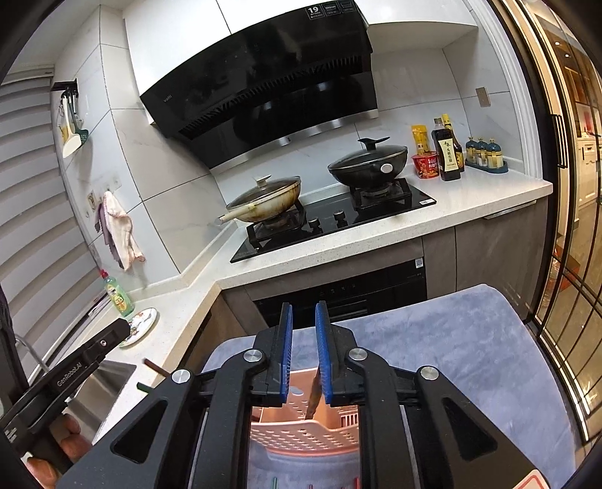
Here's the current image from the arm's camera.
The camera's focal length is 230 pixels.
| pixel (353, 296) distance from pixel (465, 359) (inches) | 19.1 |
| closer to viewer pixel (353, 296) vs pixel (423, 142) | pixel (353, 296) |
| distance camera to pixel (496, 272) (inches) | 26.0 |
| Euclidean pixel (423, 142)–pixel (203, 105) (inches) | 40.2 |
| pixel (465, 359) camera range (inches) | 10.8 |
